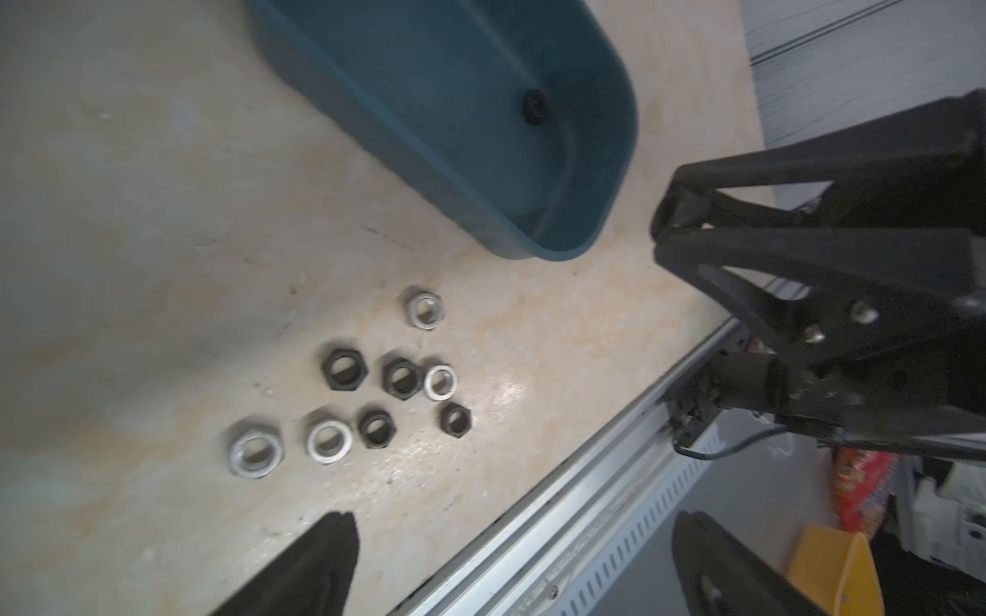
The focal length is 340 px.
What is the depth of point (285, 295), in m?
0.20
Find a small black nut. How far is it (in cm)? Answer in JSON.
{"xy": [378, 428], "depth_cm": 22.4}
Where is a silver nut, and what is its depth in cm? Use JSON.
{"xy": [254, 450], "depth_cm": 19.2}
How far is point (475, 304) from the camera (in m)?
0.26
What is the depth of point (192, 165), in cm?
17.7
